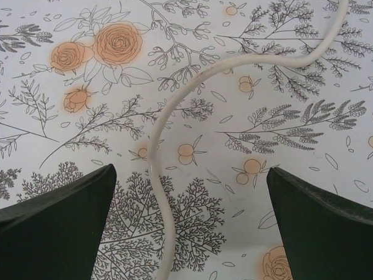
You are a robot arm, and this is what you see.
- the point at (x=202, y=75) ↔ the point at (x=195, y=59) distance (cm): 1.5
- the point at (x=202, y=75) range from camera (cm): 18.8
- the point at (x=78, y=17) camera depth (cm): 20.7
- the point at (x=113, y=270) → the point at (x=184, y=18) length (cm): 19.5
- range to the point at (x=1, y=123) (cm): 18.6
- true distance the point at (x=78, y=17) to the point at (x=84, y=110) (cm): 8.5
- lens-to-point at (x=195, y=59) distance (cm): 19.2
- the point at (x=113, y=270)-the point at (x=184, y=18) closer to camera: point at (x=113, y=270)
